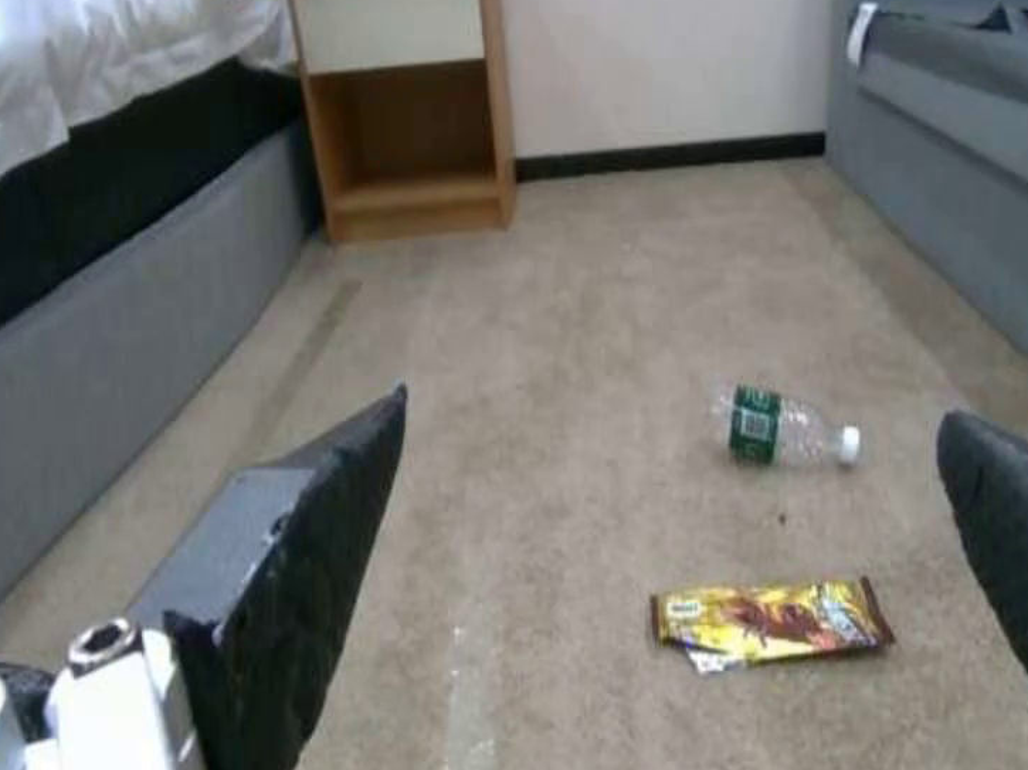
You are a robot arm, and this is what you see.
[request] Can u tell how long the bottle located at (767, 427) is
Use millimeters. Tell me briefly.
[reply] around 184 millimeters
